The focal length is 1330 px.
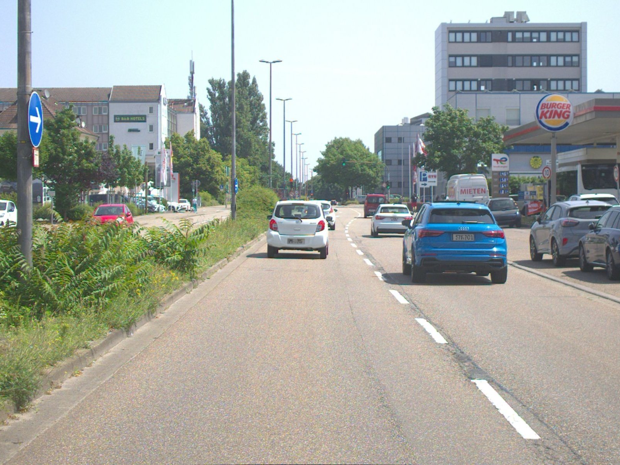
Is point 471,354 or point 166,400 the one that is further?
point 471,354

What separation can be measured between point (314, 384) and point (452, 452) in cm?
318

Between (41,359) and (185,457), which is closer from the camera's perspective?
(185,457)

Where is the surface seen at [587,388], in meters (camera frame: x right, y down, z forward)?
(2.39, 1.33, 11.47)

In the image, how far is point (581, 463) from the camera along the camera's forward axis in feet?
27.0

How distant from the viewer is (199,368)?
1252cm

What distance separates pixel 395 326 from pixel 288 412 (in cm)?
704

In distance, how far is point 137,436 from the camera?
8.88 meters

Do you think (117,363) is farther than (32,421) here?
Yes

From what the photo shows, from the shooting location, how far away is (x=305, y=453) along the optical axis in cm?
849

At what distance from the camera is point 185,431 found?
910 cm

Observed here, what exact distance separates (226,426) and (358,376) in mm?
2880

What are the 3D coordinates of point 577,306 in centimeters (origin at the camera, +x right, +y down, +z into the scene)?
(417, 114, 2079)

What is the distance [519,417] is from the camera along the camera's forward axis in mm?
9977

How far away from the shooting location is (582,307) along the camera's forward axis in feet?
68.0

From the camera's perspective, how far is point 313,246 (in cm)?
3431

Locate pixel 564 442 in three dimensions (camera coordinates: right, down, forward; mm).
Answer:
(1718, 1409, 9003)

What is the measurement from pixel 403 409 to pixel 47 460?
3.18m

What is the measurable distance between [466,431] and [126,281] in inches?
262

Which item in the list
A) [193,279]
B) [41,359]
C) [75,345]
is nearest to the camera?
[41,359]

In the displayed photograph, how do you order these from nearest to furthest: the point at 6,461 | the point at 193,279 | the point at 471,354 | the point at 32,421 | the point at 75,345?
the point at 6,461 < the point at 32,421 < the point at 75,345 < the point at 471,354 < the point at 193,279

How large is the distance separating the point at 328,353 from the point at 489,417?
13.5ft

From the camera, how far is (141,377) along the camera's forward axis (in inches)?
464
